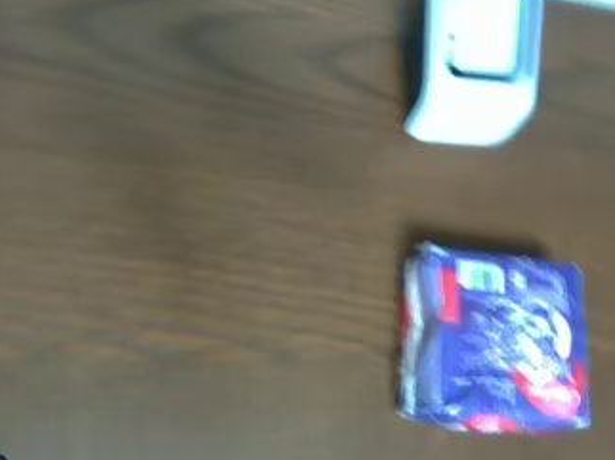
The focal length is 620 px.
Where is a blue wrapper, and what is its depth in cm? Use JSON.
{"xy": [495, 363], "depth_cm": 42.3}
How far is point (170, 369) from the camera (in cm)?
42.4
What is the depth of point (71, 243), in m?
0.42
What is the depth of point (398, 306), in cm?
47.8
